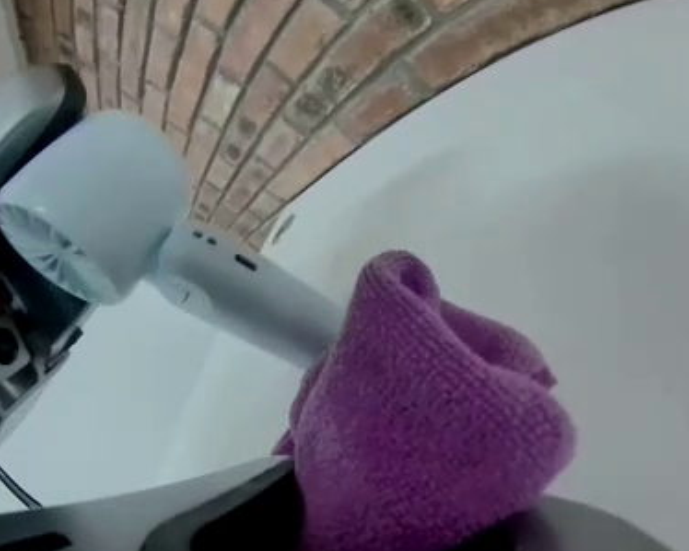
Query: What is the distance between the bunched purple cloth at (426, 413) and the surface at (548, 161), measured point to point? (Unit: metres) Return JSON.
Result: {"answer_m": 0.178}
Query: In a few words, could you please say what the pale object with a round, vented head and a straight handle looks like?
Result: A small handheld fan or hair dryer.
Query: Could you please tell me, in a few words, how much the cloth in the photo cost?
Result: Can't tell from the photo.
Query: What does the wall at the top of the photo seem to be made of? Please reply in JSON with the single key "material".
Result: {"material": "brick"}
